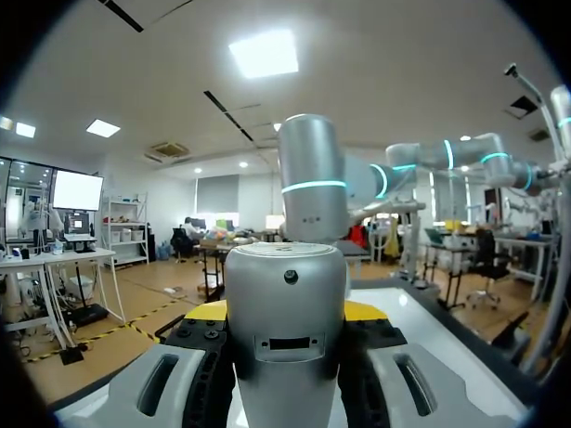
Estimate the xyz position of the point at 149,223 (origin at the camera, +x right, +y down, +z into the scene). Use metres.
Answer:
(-3.631, 0.230, 4.363)

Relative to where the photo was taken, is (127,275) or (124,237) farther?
(124,237)

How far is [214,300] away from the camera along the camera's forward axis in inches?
88.87

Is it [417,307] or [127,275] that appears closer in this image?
[417,307]

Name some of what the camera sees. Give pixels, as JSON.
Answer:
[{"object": "probe", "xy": [287, 313]}]

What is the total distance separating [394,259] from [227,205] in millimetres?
4561

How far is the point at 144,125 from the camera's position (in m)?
2.44

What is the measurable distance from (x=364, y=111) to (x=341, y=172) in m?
2.90

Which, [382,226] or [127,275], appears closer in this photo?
[127,275]

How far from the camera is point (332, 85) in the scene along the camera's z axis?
1.99 meters

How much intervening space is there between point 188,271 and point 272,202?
9.086 ft

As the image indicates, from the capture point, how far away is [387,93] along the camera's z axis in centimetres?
195.7

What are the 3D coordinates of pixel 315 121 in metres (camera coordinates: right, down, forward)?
(0.044, -0.140, 0.270)

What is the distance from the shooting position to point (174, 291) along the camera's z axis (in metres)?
2.38

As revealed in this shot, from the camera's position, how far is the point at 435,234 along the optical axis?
192.5 centimetres

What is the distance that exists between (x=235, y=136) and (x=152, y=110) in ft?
5.51

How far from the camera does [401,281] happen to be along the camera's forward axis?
26.97 inches

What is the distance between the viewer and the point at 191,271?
359.1 cm
